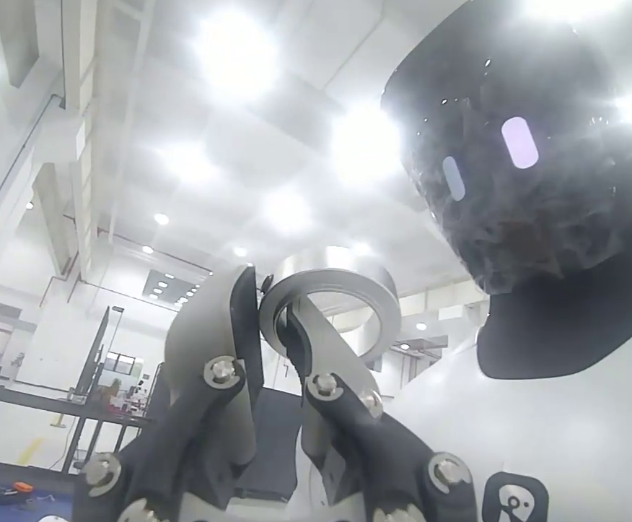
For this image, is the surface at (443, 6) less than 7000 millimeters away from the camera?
yes
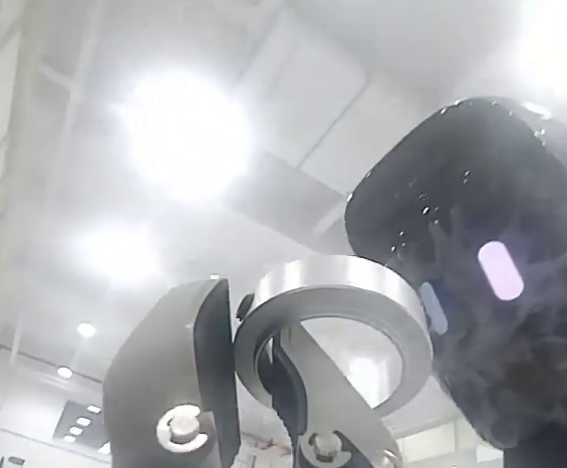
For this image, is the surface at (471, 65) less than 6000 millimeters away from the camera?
yes
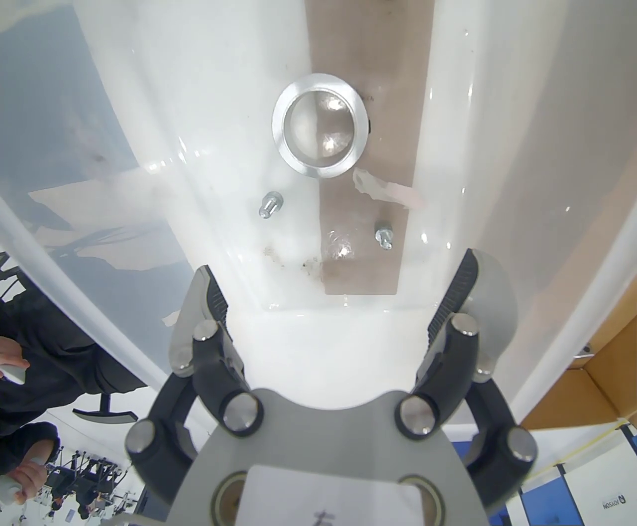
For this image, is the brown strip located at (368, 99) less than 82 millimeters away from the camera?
no
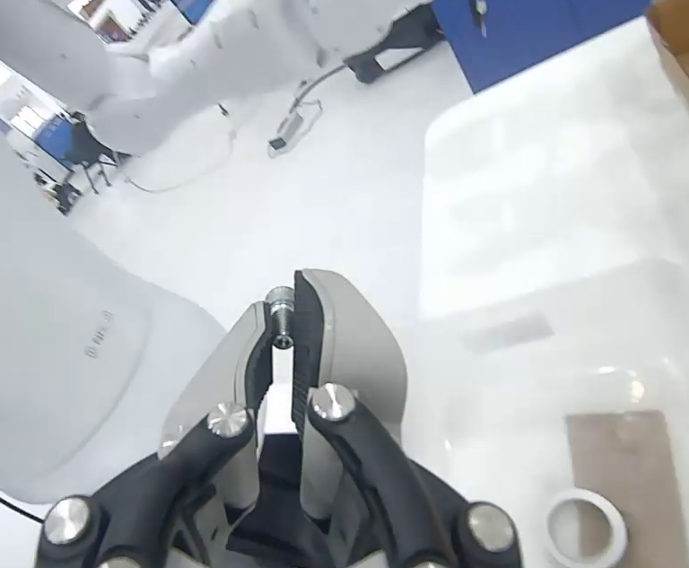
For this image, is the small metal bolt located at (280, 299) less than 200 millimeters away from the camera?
yes
